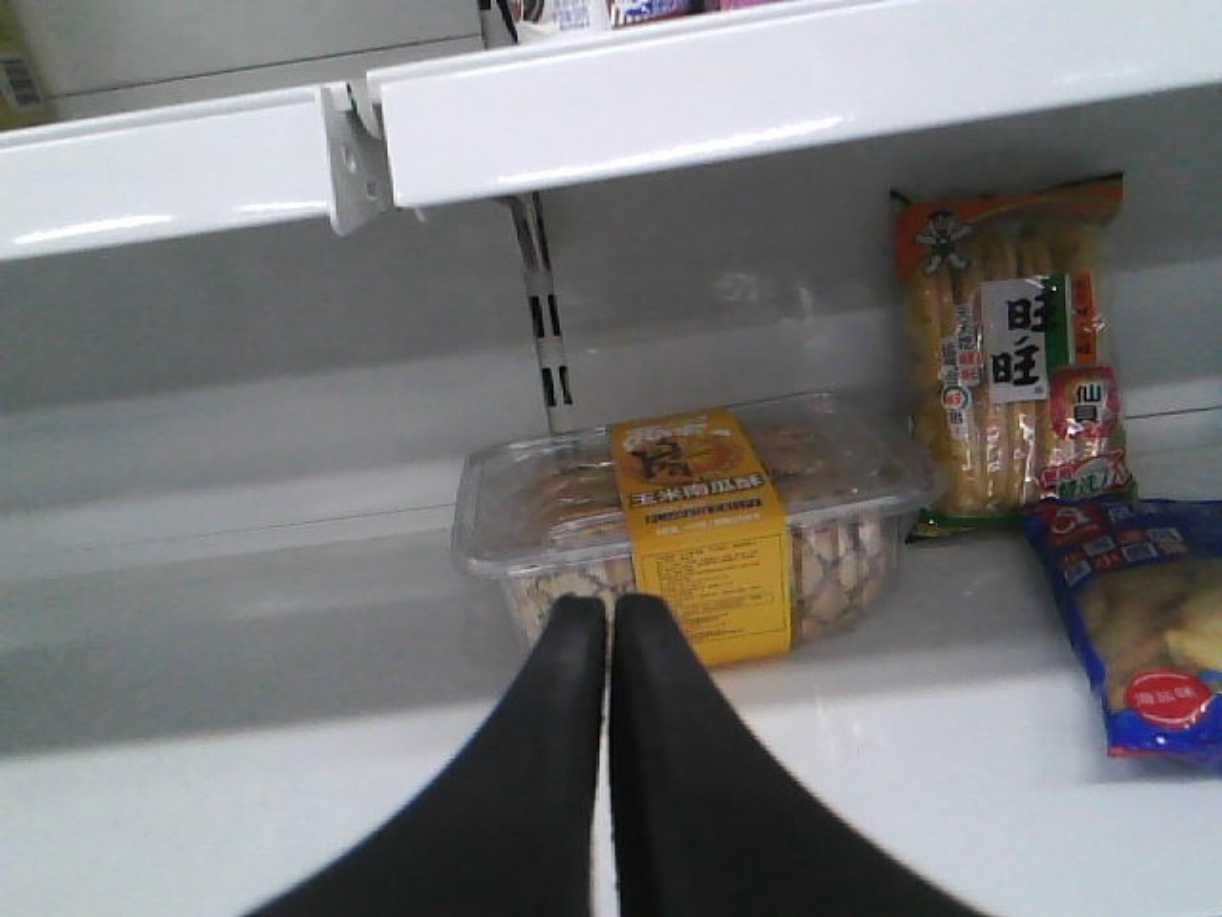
Out of the blue packet and the snack bag, the one further from the camera is the snack bag.
For the yellow label, the width is 71 mm.
From where the picture was taken, the yellow label is about 431 mm away.
